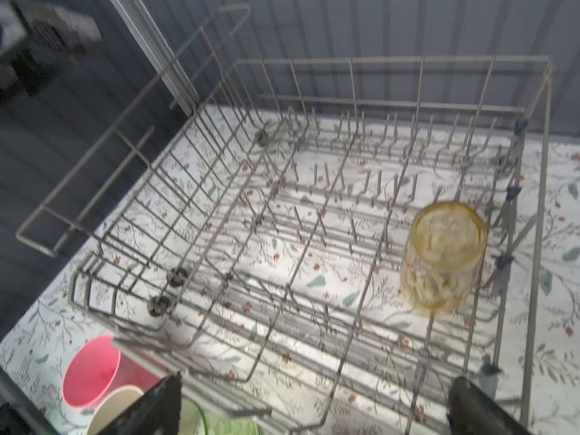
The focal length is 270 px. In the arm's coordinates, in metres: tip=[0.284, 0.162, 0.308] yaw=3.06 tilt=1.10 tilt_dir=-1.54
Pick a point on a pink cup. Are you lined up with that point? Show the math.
Pink cup: pixel (101, 370)
Where the gripper would land if it went straight down: (371, 431)
Gap right in the picture ≈ -0.356 m
Gap up in the picture ≈ 0.064 m
Picture right, in the arm's axes = (cos(yaw), sin(yaw)) = (cos(3.06), sin(3.06)) = (-0.997, 0.082)
Picture up, in the arm's axes = (-sin(yaw), cos(yaw)) = (-0.082, -0.997)
Move = gap right × picture right + gap up × picture up = -0.356 × (-0.997, 0.082) + 0.064 × (-0.082, -0.997) = (0.350, -0.093) m
Goal = tip + move = (0.284, 0.162) + (0.350, -0.093) = (0.634, 0.069) m
Distance to move = √(0.350² + (-0.093)²) = 0.362 m
Lined up (within 0.02 m)? 0.362 ≥ 0.02, so no
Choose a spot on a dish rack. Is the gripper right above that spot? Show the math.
Dish rack: pixel (236, 275)
Where the gripper would land if it went straight down: (371, 431)
Gap right in the picture ≈ -0.203 m
Gap up in the picture ≈ 0.208 m
Picture right, in the arm's axes = (cos(yaw), sin(yaw)) = (cos(3.06), sin(3.06)) = (-0.997, 0.082)
Picture up, in the arm's axes = (-sin(yaw), cos(yaw)) = (-0.082, -0.997)
Move = gap right × picture right + gap up × picture up = -0.203 × (-0.997, 0.082) + 0.208 × (-0.082, -0.997) = (0.185, -0.224) m
Goal = tip + move = (0.284, 0.162) + (0.185, -0.224) = (0.469, -0.062) m
Distance to move = √(0.185² + (-0.224)²) = 0.291 m
Lined up (within 0.02 m)? 0.291 ≥ 0.02, so no
